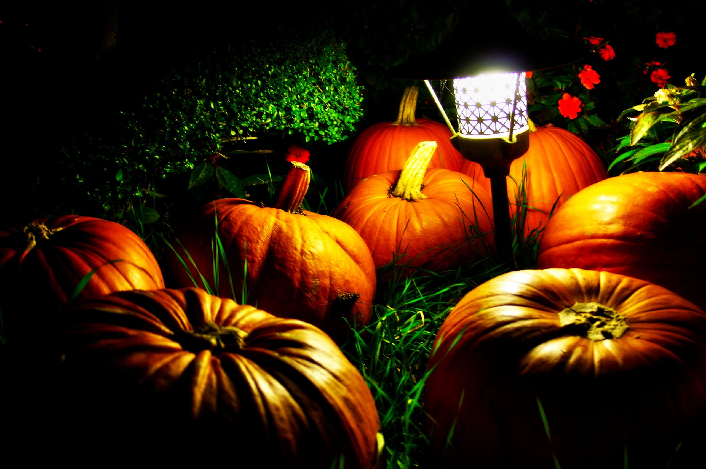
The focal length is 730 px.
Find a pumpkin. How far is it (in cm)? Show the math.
Position in the image: (281, 259)
Edges: (178, 232), (372, 287)
Size in the image = sqrt((372 - 178)^2 + (287 - 232)^2) = 202 px
Actual size: about 27.3 cm
Depth = focal length * actual size / size in the image = 730 * 27.3 / 202 = 98.7 cm
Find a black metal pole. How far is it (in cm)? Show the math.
Position in the image: (501, 220)
Edges: (498, 176), (505, 263)
Size in the image = sqrt((505 - 498)^2 + (263 - 176)^2) = 87 px
Actual size: about 13.6 cm
Depth = focal length * actual size / size in the image = 730 * 13.6 / 87 = 114.1 cm
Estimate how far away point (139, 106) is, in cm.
106.3
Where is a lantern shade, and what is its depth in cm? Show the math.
Position in the image: (489, 52)
Edges: (390, 68), (587, 47)
Size in the image = sqrt((587 - 390)^2 + (68 - 47)^2) = 198 px
Actual size: about 26.6 cm
Depth = focal length * actual size / size in the image = 730 * 26.6 / 198 = 98.1 cm
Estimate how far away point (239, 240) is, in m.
0.978
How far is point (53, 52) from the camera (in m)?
1.092
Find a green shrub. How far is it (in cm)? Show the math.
Position in the image: (218, 114)
Edges: (72, 171), (347, 61)
Size in the image = sqrt((347 - 72)^2 + (171 - 61)^2) = 296 px
Actual size: about 45.5 cm
Depth = focal length * actual size / size in the image = 730 * 45.5 / 296 = 112.2 cm
